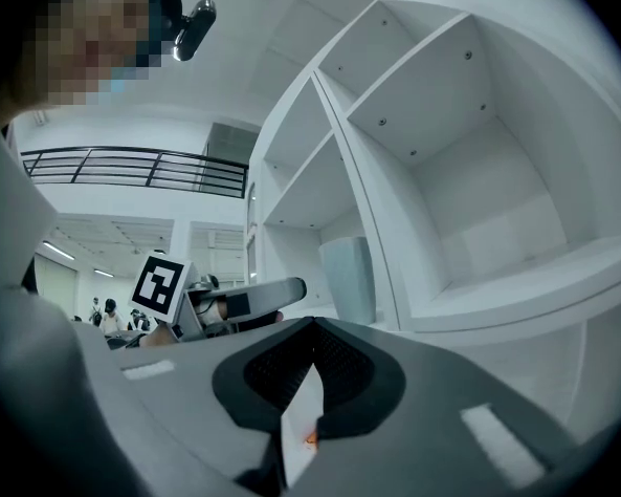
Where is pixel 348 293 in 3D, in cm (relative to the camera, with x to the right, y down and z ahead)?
(5.2, 6.3, 21.4)

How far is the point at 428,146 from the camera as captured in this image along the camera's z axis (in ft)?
0.82

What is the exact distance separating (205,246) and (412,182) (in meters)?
3.27

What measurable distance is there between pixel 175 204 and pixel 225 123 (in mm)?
2256

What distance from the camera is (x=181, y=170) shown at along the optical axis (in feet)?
6.64

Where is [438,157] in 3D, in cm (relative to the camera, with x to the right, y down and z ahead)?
(29.0, -20.6, 26.7)

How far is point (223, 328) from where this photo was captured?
6.18 inches

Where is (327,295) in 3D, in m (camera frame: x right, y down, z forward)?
(0.061, 0.173, 0.572)

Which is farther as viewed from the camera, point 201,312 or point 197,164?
point 197,164

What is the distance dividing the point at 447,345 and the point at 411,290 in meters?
0.07

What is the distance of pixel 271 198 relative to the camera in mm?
582

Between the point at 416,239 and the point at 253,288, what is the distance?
21.3 centimetres

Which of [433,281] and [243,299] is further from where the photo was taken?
[433,281]

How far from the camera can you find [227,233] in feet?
7.56

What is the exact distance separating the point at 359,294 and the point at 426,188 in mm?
296

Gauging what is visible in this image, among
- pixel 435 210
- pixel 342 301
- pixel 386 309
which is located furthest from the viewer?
pixel 435 210

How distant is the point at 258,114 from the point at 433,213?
386.1 centimetres

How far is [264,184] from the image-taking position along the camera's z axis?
58.4cm

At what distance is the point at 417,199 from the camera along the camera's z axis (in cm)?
26.3

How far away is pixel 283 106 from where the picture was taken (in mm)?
1229

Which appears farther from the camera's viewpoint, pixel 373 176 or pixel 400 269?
pixel 373 176

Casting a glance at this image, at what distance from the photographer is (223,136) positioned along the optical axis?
2960 mm

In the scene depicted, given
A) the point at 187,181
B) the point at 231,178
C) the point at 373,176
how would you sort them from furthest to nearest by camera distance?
the point at 231,178 → the point at 187,181 → the point at 373,176
